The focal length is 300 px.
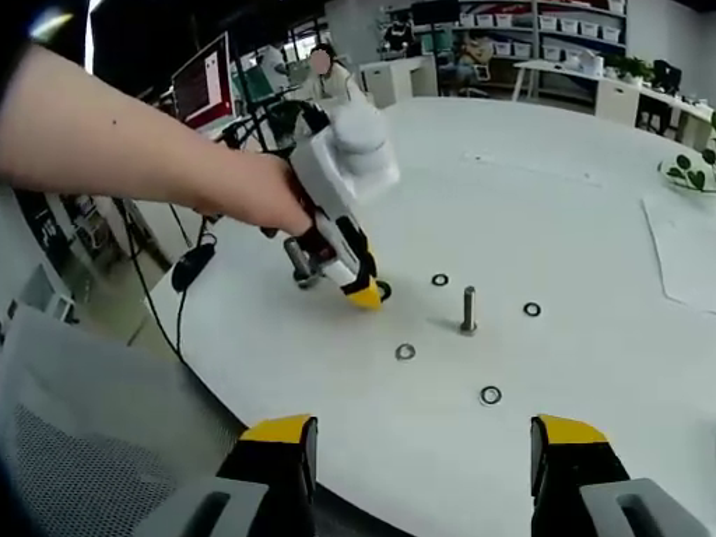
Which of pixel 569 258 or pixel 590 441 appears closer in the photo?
pixel 590 441

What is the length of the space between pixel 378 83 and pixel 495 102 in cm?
307.2

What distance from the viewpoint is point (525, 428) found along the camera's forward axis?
0.613ft

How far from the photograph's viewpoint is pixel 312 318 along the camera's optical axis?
0.344 metres

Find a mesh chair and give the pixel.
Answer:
(84, 473)

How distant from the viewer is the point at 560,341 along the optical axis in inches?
9.04

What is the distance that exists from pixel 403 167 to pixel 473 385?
0.464 m

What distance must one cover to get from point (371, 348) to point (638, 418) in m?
0.275

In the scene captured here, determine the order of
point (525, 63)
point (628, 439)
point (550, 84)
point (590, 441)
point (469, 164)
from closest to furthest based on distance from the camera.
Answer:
point (590, 441)
point (628, 439)
point (469, 164)
point (525, 63)
point (550, 84)

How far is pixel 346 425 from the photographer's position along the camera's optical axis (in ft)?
0.780

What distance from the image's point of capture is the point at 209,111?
67.5 centimetres

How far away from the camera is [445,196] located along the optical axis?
457 mm

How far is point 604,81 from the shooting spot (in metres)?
1.544

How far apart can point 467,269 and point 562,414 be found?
198mm

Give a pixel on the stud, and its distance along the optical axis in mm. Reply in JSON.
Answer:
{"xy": [469, 309], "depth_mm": 247}

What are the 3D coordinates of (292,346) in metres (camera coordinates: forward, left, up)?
(0.321, 0.075, -0.086)

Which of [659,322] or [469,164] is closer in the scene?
[659,322]

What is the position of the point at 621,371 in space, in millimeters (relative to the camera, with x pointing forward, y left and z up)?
(182, -243, -95)

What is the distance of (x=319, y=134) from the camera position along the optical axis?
7.85 inches
